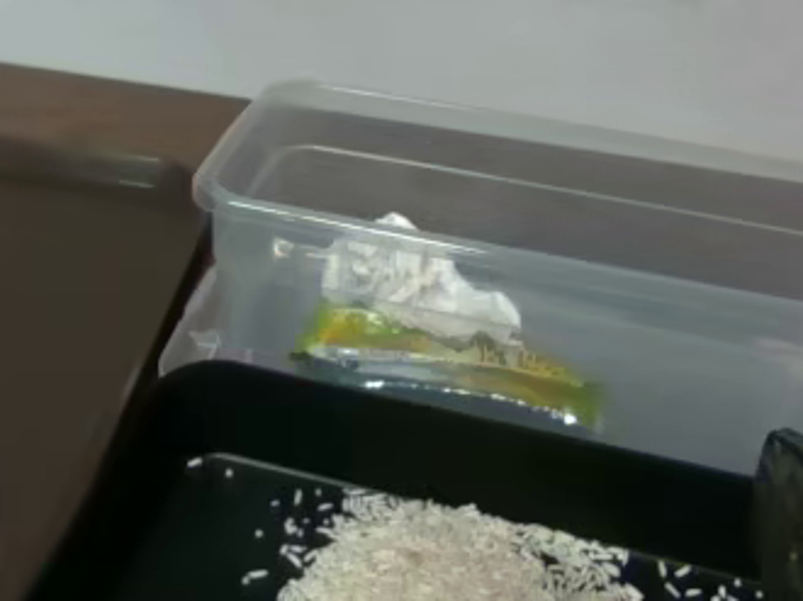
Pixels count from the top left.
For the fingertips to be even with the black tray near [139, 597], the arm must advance 110 mm.
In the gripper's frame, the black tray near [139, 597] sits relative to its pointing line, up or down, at 149 mm down.
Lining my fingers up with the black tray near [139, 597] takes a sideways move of 68 mm to the left.
